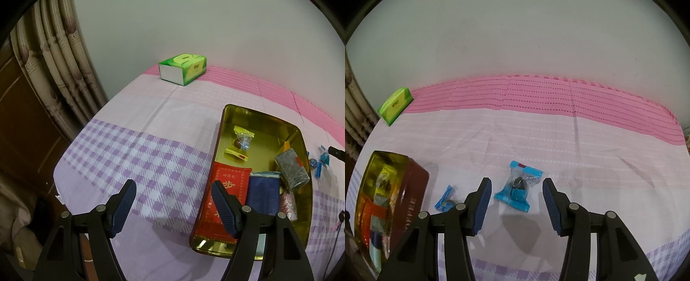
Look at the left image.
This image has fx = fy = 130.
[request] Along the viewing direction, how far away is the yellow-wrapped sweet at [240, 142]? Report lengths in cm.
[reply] 20.1
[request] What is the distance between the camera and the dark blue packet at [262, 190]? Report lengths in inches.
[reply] 5.6
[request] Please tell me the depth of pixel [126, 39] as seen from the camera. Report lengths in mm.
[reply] 461
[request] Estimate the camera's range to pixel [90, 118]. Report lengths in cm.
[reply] 82.0
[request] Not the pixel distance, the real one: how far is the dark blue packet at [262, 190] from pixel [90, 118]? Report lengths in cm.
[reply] 102.6
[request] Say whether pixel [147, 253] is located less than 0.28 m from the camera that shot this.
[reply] Yes
